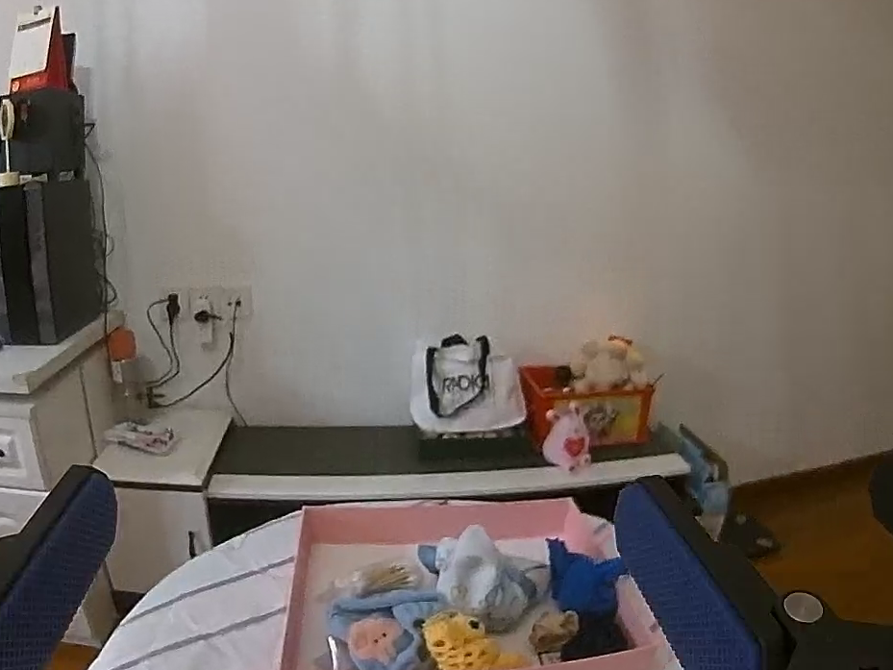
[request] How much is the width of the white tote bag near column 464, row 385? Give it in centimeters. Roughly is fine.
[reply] I'd say 28 cm.
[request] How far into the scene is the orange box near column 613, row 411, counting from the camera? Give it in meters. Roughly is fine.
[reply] Depth: 1.51 m.
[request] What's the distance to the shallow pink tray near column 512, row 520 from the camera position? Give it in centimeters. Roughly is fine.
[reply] Roughly 61 cm from the viewpoint.
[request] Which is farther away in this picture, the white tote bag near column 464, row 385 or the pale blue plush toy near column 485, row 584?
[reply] The white tote bag sits farther back.
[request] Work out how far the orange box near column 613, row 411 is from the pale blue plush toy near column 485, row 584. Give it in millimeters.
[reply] I get 1189 mm.
